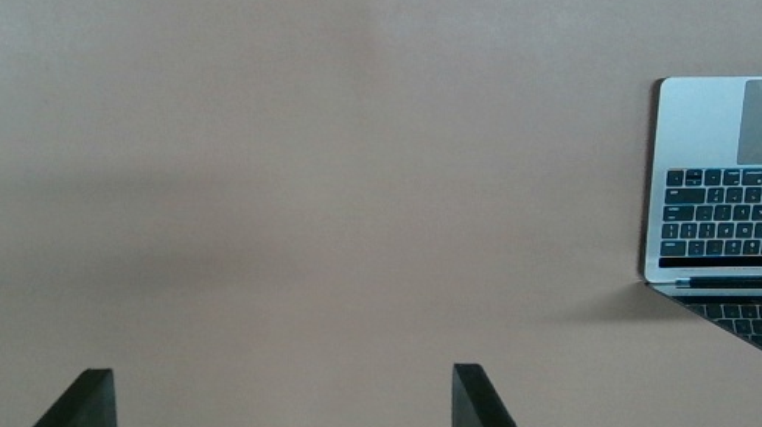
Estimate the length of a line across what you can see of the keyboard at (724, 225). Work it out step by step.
Actual size ≈ 10.2 cm
Opposite edges: (724, 168), (724, 265)
Size in pixels = 265 - 168 = 97 px
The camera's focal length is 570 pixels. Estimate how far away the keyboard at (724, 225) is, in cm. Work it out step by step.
Depth = focal length × actual size / size in pixels = 570 × 10.2 / 97 = 59.9 cm
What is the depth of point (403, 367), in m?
0.608
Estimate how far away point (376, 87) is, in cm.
55.9
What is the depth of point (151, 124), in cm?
56.6
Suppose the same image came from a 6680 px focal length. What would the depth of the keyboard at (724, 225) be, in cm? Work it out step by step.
Depth = focal length × actual size / size in pixels = 6680 × 10.2 / 97 = 702.4 cm
